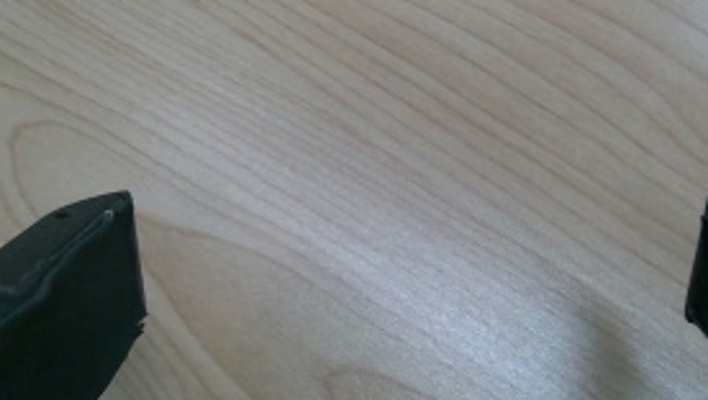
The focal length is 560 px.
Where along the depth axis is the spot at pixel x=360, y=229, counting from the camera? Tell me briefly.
The spot at pixel x=360, y=229 sits 4.9 inches from the camera.
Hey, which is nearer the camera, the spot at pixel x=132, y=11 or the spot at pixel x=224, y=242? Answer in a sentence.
Of the spot at pixel x=132, y=11 and the spot at pixel x=224, y=242, the shallower in depth is the spot at pixel x=224, y=242.
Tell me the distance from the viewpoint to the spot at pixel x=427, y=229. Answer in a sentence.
As far as I can tell, the spot at pixel x=427, y=229 is 4.8 inches from the camera.
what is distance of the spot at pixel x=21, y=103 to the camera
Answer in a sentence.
Relative to the camera, the spot at pixel x=21, y=103 sits at a depth of 5.6 inches.
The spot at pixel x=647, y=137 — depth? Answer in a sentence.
The distance between the lens and the spot at pixel x=647, y=137 is 5.2 inches.
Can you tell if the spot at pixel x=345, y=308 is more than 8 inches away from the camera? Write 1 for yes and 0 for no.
0
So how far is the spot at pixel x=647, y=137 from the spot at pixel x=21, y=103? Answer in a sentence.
The distance of the spot at pixel x=647, y=137 from the spot at pixel x=21, y=103 is about 6.2 inches.
